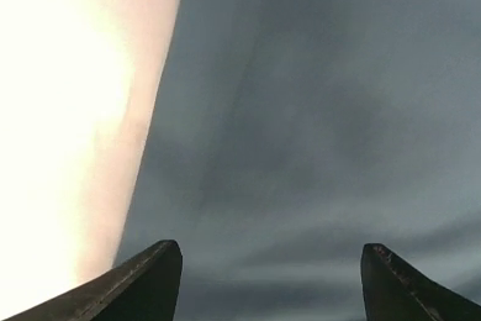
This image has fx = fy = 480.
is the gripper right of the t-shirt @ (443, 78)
No
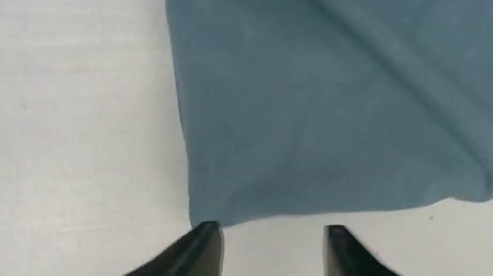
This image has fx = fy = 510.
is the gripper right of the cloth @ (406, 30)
No
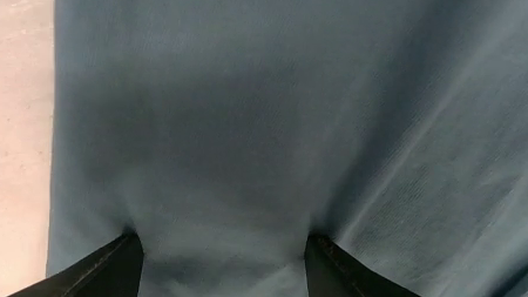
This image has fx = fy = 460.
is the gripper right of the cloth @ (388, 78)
No
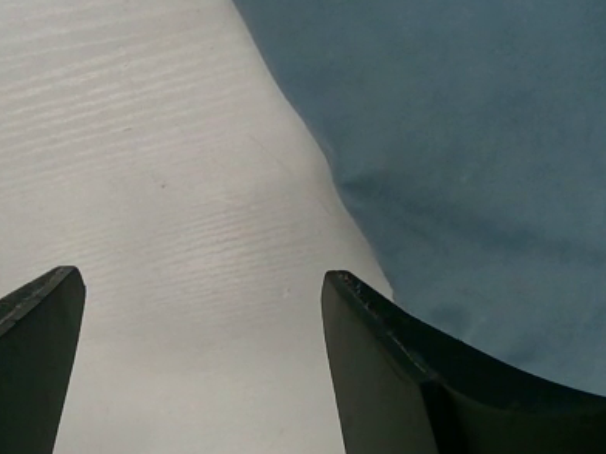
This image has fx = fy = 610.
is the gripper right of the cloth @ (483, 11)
No
